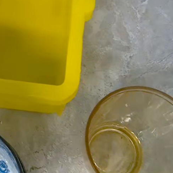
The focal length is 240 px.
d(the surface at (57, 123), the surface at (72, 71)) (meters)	0.10
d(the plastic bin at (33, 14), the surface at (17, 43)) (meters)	0.04
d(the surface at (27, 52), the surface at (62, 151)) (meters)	0.12
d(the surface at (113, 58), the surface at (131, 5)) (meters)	0.07
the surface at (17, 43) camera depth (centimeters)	31
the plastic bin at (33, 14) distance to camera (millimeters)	323
